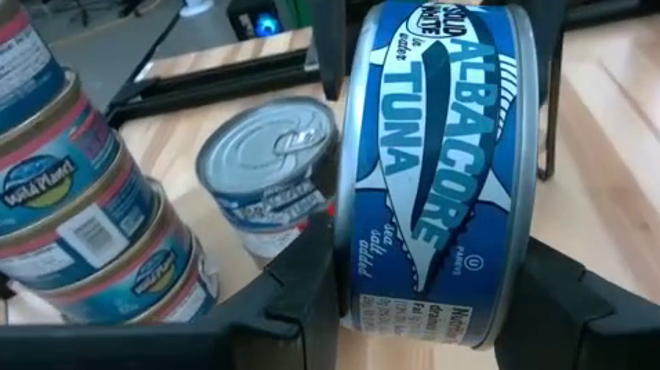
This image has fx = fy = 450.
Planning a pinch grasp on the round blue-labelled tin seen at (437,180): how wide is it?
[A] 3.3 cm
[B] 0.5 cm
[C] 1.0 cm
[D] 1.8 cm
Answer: A
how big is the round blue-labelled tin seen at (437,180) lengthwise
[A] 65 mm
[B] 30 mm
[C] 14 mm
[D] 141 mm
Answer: A
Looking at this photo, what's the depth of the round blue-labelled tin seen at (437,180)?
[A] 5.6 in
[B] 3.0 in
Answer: B
